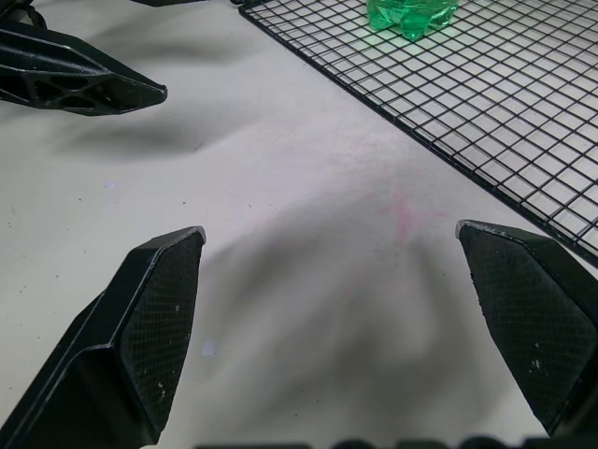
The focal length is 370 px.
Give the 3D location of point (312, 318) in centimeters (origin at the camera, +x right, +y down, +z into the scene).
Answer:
(0.6, 3.4, 13.1)

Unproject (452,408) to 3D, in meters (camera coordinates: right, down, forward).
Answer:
(0.047, 0.055, 0.109)

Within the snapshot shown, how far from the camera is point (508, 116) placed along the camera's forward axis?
0.197 metres

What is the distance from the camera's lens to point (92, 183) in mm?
174

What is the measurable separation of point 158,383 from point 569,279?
3.06 inches

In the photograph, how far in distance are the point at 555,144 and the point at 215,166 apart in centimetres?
16.9

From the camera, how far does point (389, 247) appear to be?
0.148m

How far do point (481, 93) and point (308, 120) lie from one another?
0.102 meters

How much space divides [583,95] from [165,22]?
27.5 cm

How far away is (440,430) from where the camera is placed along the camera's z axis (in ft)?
0.348

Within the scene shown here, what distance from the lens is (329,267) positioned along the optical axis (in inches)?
5.61

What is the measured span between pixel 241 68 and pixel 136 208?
0.118 meters

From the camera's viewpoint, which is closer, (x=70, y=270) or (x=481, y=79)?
(x=70, y=270)

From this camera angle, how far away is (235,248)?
14.9cm

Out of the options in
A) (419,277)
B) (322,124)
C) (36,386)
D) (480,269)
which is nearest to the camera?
(36,386)

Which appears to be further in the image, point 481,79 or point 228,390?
point 481,79

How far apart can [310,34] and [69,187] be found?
0.183 m

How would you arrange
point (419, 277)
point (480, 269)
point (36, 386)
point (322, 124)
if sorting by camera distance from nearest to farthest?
point (36, 386) → point (480, 269) → point (419, 277) → point (322, 124)

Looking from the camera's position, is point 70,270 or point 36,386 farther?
point 70,270

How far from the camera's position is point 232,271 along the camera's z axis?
0.142 m

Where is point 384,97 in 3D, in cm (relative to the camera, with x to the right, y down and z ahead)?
(5.2, -7.2, 21.2)

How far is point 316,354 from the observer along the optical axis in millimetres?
123

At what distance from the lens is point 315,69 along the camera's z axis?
231 millimetres
